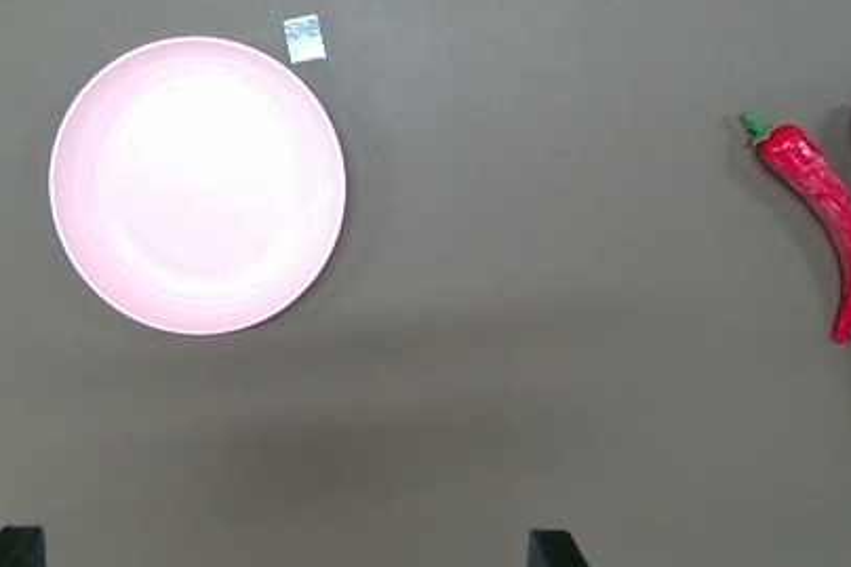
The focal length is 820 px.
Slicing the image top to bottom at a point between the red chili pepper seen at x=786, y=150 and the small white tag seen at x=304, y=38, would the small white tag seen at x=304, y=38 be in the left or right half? Left
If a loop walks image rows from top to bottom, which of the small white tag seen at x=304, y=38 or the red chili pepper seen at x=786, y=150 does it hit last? The red chili pepper
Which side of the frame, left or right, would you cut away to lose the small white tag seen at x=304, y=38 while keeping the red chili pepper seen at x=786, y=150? Left
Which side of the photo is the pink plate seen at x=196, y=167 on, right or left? Left
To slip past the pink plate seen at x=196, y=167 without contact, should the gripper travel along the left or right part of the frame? Right
